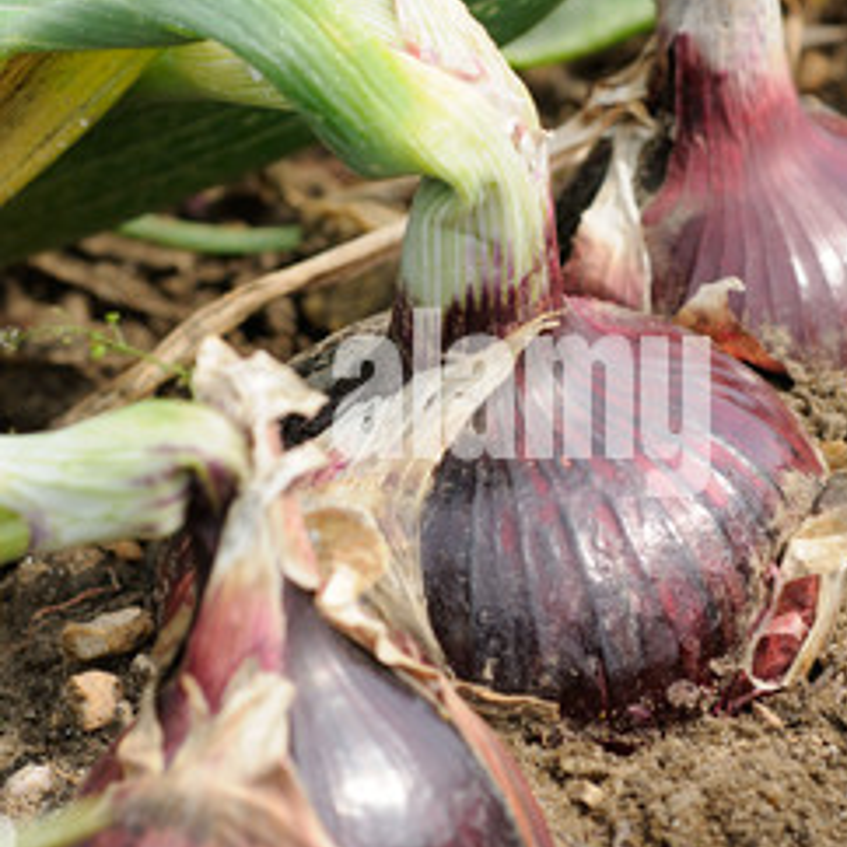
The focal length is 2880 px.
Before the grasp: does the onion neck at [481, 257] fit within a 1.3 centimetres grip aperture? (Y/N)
N.
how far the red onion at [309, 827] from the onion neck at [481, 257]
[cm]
approx 12.1 centimetres
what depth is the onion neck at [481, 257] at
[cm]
51.2 centimetres from the camera.
